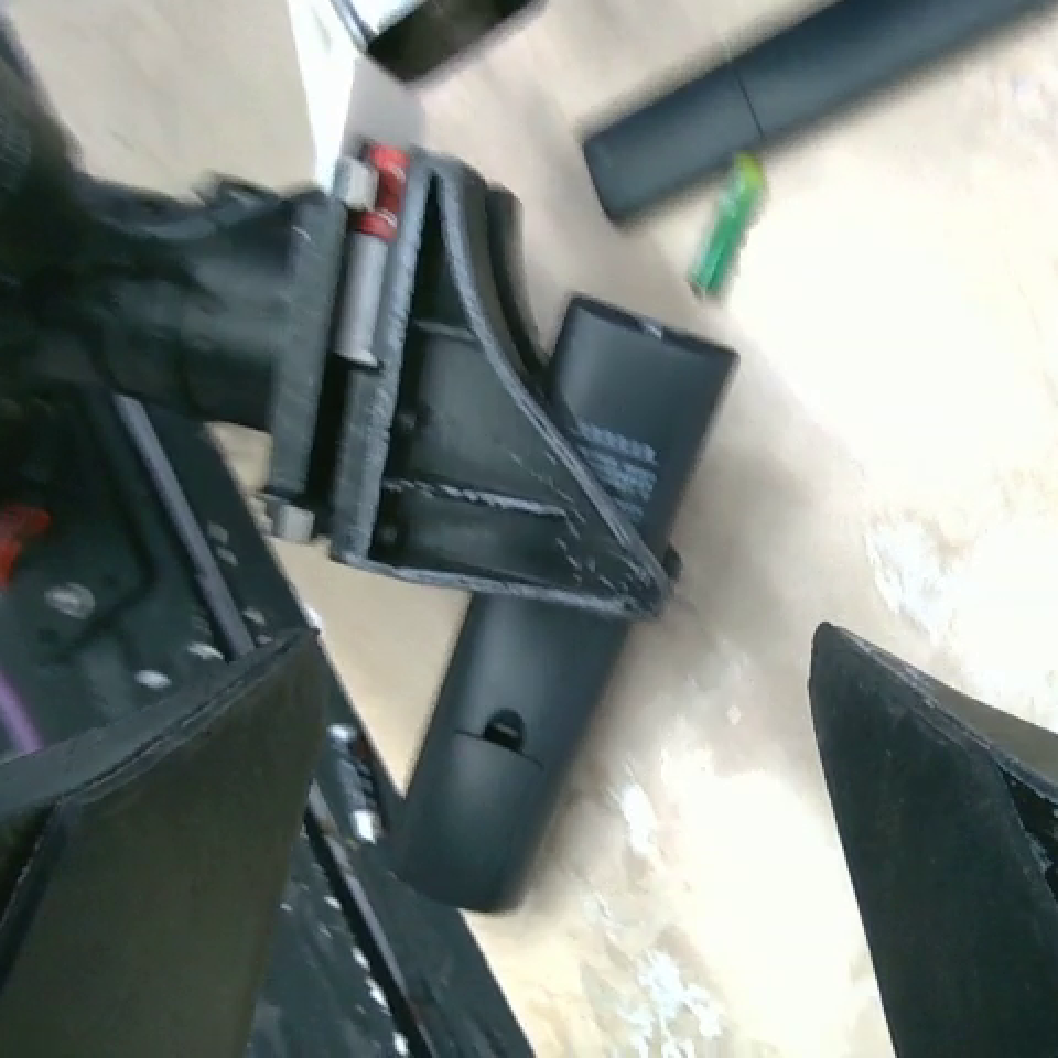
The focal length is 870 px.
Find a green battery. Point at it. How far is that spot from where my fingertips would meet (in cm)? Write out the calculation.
Where the fingertips would meet: at (564, 647), depth ≈ 14.9 cm
Green battery: at (743, 192), depth ≈ 27.5 cm
Forward = object depth − fingertip depth = 27.5 − 14.9 = 12.6 cm
Right of the fingertips ≈ 5.6 cm
Down from the fingertips ≈ -12.9 cm
Distance = √(forward² + right² + down²) = √(12.6² + 5.6² + (-12.9)²) = 18.9 cm
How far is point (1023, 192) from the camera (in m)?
0.251
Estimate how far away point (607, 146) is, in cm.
29.0
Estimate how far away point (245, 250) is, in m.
0.209
